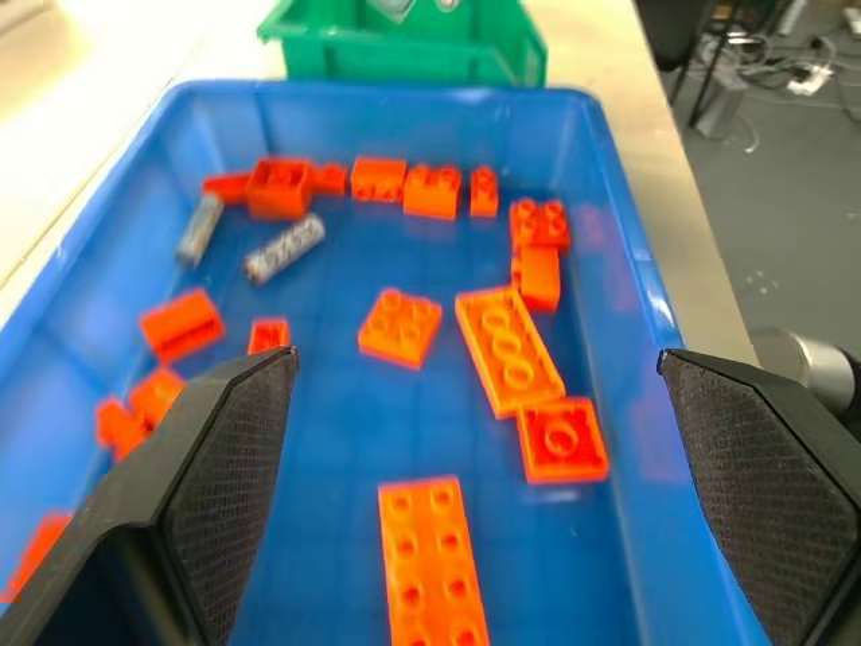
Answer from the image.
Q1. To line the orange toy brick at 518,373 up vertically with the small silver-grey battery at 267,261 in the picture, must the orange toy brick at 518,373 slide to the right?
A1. no

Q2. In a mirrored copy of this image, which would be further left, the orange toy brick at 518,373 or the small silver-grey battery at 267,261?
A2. the orange toy brick

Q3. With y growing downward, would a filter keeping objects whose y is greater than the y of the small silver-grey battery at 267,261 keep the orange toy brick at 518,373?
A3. yes

